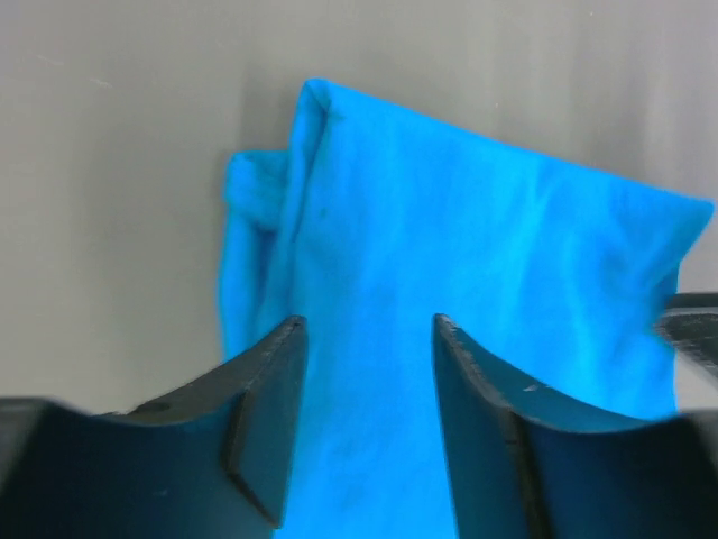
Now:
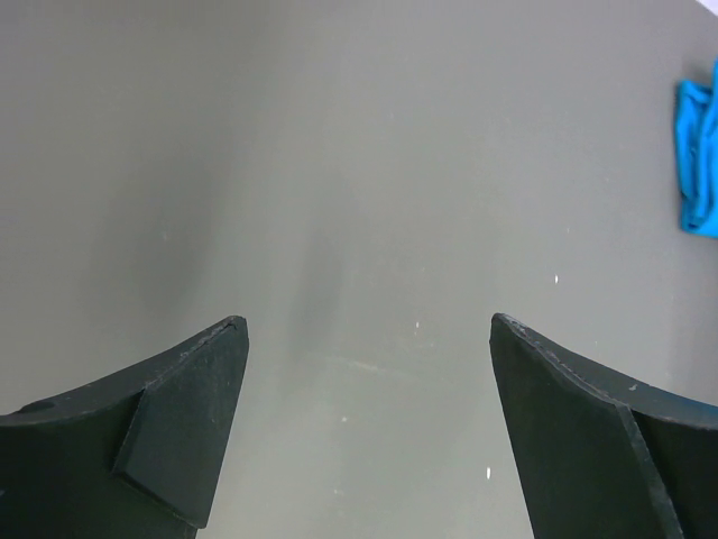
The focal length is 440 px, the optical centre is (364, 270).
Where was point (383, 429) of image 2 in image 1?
out of view
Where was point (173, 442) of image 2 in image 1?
on the gripper
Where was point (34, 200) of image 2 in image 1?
out of view
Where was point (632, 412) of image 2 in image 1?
on the gripper
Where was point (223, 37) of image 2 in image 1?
out of view
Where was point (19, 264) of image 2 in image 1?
out of view
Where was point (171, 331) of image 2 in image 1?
out of view
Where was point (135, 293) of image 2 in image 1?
out of view
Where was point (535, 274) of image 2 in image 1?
hidden
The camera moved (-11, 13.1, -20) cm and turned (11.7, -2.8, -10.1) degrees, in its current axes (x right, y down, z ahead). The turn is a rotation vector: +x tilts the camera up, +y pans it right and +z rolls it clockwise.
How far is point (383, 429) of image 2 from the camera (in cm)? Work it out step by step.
In image 1: out of view, so can't triangulate
Depth by eye: about 33.6 cm
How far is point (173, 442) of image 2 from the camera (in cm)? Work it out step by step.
In image 1: it moves with the camera, so can't triangulate
Depth by eye: about 9.4 cm
